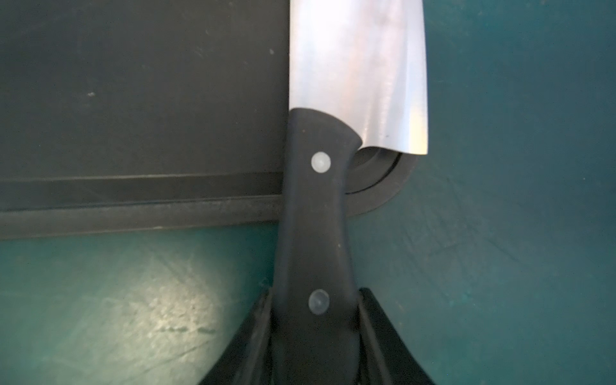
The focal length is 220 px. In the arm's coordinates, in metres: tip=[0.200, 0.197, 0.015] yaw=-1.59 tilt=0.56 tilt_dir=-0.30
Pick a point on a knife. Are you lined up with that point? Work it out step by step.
Knife: pixel (358, 89)
Spot straight below the gripper: (308, 309)
Error right in the picture ≈ 0.025 m
Error up in the picture ≈ 0.098 m
Picture right, in the arm's axes = (cos(yaw), sin(yaw)) = (cos(-1.59), sin(-1.59)) = (-0.019, -1.000)
Picture up, in the arm's axes = (-sin(yaw), cos(yaw)) = (1.000, -0.019)
Move = error right · picture right + error up · picture up = 0.025 · (-0.019, -1.000) + 0.098 · (1.000, -0.019) = (0.098, -0.027) m
Target = tip + move = (0.200, 0.197) + (0.098, -0.027) = (0.298, 0.170) m
Length of the move = √(0.098² + (-0.027)²) = 0.102 m
Lined up (within 0.02 m)? 0.102 ≥ 0.02, so no
